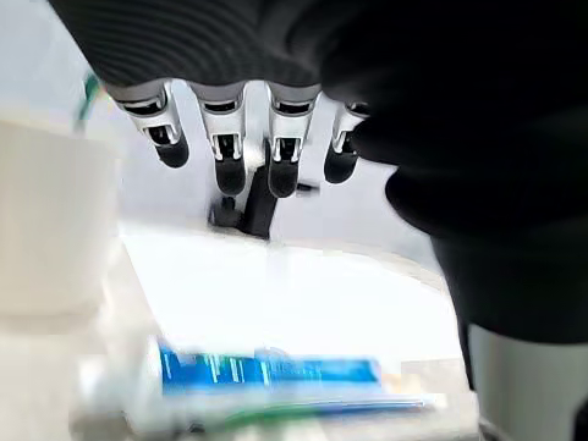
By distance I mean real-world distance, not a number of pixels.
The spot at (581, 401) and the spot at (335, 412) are 151 mm apart.
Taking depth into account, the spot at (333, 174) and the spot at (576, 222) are 135 mm apart.
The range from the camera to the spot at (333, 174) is 184 mm.
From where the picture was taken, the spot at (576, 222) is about 52 mm away.
